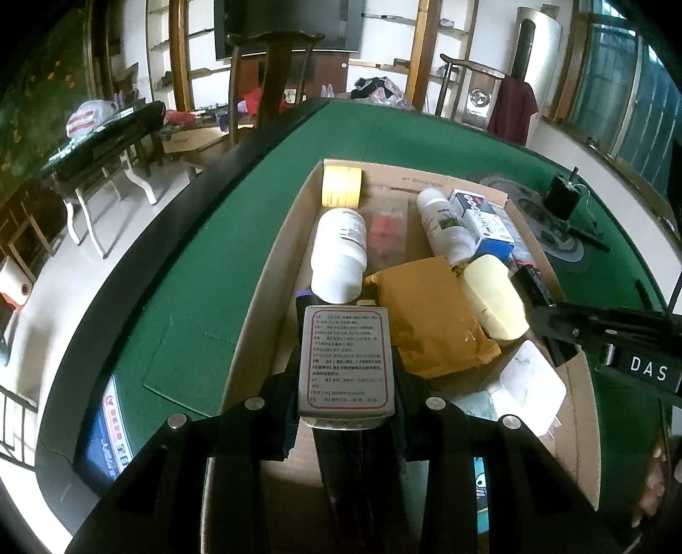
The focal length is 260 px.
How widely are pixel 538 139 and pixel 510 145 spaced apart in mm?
1573

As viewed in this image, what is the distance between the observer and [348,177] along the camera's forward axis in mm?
207

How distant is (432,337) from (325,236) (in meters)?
0.086

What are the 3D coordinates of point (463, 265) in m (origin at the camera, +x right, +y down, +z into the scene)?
(0.085, -0.017, 0.168)

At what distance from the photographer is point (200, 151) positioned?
95.6 cm

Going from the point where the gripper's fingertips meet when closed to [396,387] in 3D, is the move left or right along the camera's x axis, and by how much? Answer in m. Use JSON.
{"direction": "right", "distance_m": 0.020}

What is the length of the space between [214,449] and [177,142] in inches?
99.64

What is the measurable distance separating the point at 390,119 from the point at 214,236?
0.464 metres

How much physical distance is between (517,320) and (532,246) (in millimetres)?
89

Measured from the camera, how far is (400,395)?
8.4cm

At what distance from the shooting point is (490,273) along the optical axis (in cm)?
15.9

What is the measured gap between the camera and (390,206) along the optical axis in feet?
0.751

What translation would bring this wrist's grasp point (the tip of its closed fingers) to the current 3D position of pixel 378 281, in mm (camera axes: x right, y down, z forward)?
(21, -39, 19)

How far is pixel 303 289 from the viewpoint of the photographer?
16.7 cm

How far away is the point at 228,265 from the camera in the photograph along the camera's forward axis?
0.600 ft

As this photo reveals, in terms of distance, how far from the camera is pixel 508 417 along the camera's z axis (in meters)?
0.064

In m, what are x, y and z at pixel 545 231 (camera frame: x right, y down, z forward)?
(0.266, -0.076, 0.260)

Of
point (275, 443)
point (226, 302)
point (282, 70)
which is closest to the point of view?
point (275, 443)

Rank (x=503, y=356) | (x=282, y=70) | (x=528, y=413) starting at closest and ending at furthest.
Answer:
(x=528, y=413), (x=503, y=356), (x=282, y=70)

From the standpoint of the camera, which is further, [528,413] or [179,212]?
[179,212]

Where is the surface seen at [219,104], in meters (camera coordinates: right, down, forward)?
(-1.158, -1.758, 1.816)

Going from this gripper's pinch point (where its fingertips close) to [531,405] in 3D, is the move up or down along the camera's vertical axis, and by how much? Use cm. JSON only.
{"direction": "down", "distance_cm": 2.7}

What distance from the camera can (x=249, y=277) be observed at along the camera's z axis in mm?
177

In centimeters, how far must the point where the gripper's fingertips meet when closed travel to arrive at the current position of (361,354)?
3.8

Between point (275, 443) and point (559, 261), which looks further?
point (559, 261)

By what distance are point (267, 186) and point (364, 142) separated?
0.633ft

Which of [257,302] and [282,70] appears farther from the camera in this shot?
[282,70]
